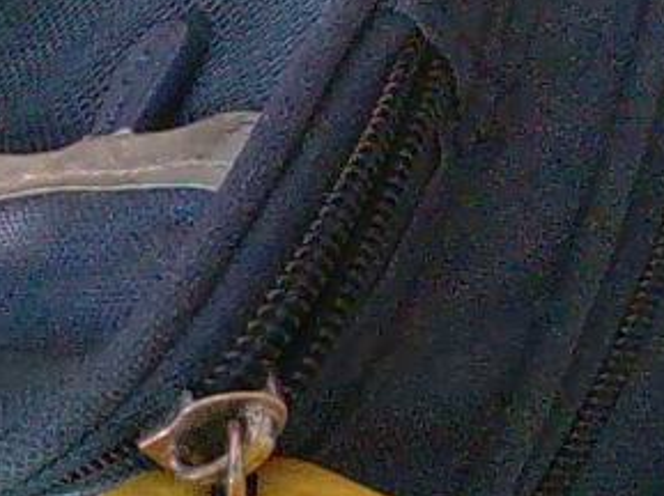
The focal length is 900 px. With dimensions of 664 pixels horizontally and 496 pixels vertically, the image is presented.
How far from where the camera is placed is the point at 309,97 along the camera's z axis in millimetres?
90

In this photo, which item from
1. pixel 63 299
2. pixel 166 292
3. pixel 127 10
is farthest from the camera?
pixel 127 10

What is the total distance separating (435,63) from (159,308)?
0.133 feet

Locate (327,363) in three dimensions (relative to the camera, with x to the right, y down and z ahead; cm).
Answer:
(-0.1, 1.2, 9.6)

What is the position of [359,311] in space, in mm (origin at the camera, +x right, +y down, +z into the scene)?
(3, 7, 97)

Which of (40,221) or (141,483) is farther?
(40,221)

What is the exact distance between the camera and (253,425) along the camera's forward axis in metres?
0.09

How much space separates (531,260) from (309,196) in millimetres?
39

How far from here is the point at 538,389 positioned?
0.11 m

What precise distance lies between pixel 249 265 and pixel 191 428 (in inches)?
0.63

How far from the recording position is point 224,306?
8.5 centimetres

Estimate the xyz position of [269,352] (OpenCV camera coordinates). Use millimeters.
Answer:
(-6, 10, 87)

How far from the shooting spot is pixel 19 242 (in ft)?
0.37

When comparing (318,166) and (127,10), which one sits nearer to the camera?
(318,166)

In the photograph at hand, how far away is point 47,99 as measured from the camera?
0.13m

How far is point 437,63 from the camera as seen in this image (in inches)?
3.88

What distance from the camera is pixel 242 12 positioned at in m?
0.12

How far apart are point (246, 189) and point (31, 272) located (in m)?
0.04

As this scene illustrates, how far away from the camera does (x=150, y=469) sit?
0.09 m

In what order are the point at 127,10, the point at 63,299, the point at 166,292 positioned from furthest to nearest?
1. the point at 127,10
2. the point at 63,299
3. the point at 166,292

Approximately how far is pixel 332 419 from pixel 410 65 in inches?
1.55
